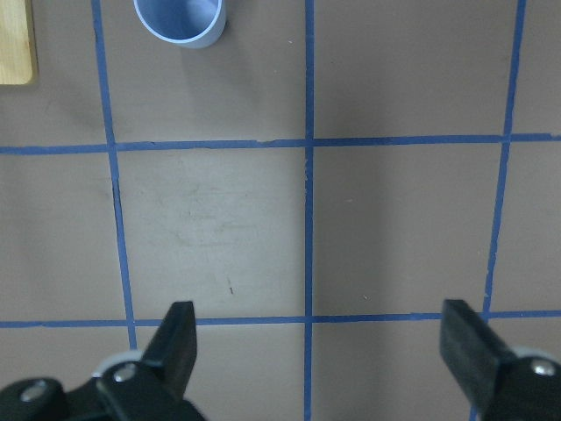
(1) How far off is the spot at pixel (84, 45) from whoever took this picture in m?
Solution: Approximately 0.462 meters
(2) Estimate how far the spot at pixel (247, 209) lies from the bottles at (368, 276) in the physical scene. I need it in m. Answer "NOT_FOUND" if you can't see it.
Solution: NOT_FOUND
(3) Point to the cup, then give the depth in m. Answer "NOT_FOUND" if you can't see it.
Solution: (182, 19), 0.457 meters
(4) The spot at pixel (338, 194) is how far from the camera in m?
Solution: Approximately 0.508 meters
